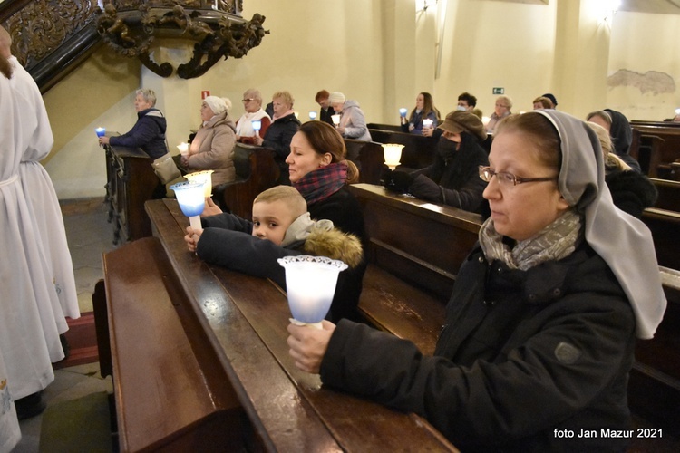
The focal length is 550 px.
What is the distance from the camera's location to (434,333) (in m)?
2.25

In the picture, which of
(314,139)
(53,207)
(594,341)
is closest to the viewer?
(594,341)

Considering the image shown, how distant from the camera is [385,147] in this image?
3.85m

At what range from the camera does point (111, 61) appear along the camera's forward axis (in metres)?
8.16

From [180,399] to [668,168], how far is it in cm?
668

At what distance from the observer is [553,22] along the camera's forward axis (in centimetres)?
1209

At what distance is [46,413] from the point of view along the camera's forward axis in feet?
6.66

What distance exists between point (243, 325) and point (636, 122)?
882 centimetres

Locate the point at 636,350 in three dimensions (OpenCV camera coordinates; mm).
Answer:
(1023, 426, 1903)

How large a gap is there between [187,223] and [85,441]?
111 centimetres

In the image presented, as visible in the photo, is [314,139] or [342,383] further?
[314,139]

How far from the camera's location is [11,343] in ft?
8.44

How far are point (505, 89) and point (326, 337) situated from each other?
11927 mm

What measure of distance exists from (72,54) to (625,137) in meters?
6.38

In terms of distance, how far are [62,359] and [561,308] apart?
9.24 feet

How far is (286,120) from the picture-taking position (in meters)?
5.85

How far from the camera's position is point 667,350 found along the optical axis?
1820mm

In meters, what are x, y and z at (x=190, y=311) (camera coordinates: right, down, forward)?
(-0.48, 0.28, 1.80)

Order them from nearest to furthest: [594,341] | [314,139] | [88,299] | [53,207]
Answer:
[594,341] < [314,139] < [53,207] < [88,299]

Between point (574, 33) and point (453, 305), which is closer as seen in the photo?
point (453, 305)

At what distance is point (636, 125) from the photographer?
7.59 m

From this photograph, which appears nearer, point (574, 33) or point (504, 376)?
point (504, 376)

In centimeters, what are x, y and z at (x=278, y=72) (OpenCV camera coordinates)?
(-107, -269, 966)
